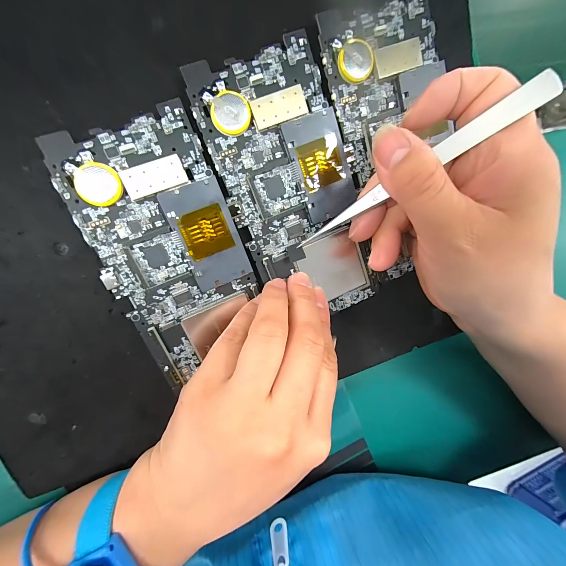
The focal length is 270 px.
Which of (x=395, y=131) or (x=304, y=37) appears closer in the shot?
(x=395, y=131)

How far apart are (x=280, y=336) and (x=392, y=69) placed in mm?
162

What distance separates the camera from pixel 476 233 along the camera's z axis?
113mm

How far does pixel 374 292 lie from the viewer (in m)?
0.188

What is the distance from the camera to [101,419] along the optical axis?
16.5 cm

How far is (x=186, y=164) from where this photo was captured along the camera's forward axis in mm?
143

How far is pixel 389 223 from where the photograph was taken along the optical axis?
0.479 ft

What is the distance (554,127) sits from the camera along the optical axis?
0.863ft

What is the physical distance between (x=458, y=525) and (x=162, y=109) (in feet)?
0.953

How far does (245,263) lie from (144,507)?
0.129 metres

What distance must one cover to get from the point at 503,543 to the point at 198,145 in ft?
0.916

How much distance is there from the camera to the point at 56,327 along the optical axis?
0.501 feet

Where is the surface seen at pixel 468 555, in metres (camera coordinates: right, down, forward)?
(0.106, 0.156, 0.155)

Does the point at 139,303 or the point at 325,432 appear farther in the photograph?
the point at 139,303

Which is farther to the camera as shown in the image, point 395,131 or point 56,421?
point 56,421

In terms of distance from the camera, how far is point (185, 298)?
0.157 m

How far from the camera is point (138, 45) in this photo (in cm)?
22.5

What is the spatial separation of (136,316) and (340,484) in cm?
19.1

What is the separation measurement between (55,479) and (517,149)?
0.962ft

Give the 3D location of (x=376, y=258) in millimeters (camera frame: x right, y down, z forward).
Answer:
(51, -13, 147)

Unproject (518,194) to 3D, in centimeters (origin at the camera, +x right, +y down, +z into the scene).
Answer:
(9.4, -3.6, 10.9)
